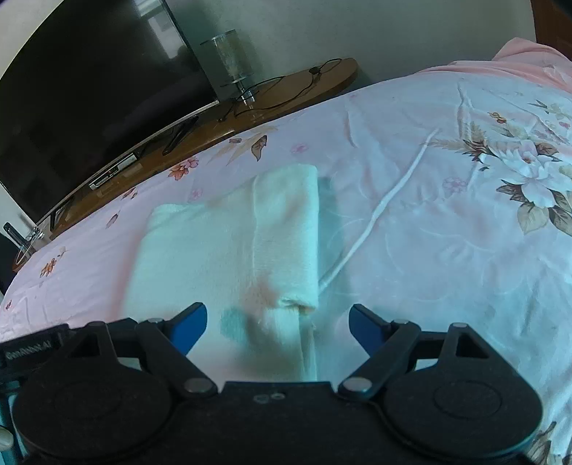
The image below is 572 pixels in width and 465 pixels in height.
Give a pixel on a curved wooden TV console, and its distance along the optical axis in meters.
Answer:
[285,94], 0.816 meters

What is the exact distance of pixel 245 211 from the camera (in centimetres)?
23.4

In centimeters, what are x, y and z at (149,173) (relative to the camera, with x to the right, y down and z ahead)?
(-45.3, -20.1, 80.7)

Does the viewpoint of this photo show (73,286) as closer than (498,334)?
No

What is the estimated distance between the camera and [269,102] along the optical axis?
810 millimetres

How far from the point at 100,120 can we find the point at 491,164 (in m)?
1.122

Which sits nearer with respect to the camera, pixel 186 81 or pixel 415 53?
pixel 186 81

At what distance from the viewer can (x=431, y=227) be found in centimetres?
20.2

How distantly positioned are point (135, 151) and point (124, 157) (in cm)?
5.4

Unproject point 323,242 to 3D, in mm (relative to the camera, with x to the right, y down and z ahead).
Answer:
(32, 9, 230)

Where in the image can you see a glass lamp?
(231, 65)

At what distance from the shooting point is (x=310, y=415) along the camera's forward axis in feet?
0.154

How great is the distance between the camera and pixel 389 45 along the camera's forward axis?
0.903 m

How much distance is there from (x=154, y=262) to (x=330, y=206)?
0.569ft

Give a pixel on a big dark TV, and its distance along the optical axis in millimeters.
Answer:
[85, 105], 720 millimeters

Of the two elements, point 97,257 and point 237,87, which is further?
point 237,87

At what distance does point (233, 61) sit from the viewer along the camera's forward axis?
2.768ft

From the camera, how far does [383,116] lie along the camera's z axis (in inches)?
13.49

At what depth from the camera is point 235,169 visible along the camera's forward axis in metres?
0.376

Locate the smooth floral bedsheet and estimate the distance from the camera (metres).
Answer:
[448,222], 0.198 metres

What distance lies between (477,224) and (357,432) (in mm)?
209
